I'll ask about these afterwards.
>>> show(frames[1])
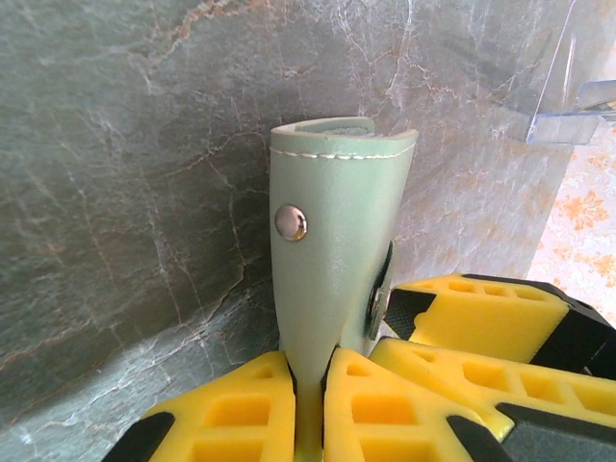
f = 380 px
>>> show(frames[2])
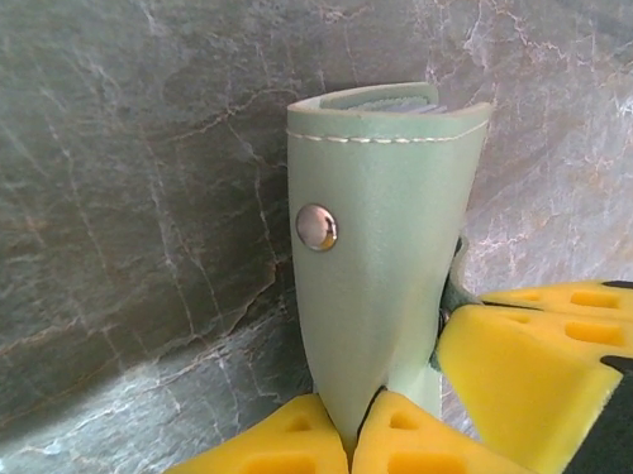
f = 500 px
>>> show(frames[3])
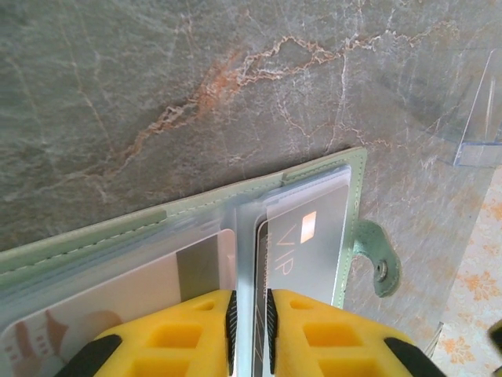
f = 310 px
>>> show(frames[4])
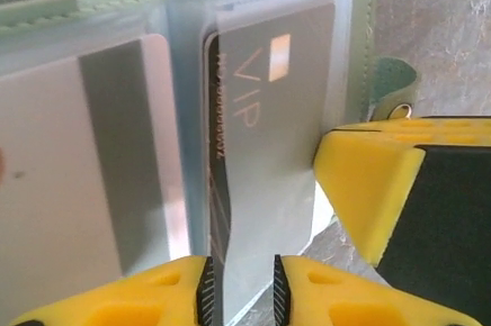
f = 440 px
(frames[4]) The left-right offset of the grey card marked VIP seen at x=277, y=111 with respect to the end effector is 9 millimetres right.
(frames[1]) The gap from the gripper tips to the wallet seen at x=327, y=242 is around 40 millimetres.
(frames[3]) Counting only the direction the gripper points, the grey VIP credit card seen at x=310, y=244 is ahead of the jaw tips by 30 millimetres.
